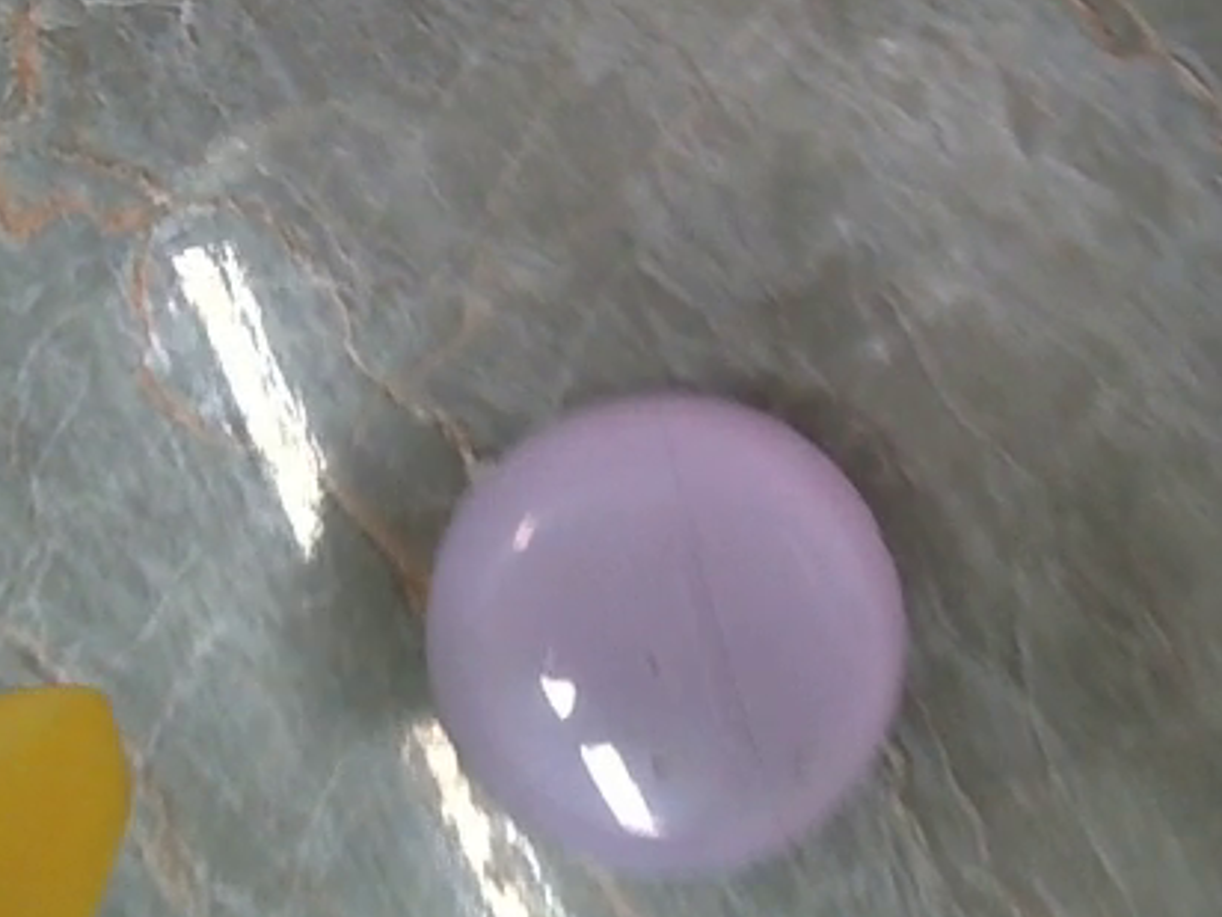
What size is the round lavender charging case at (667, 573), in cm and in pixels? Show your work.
Real size: about 4.8 cm
Edge pixels: (667, 396), (667, 873)
Apparent size = 873 - 396 = 477 px
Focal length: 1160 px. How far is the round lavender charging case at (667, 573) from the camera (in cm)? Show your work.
Depth = focal length * real size / apparent size = 1160 * 4.8 / 477 = 11.7 cm
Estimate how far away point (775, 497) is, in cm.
11.6
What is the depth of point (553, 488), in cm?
11.7
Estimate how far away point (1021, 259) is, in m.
0.130
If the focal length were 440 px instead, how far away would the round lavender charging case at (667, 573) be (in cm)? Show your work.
Depth = focal length * real size / apparent size = 440 * 4.8 / 477 = 4.4 cm
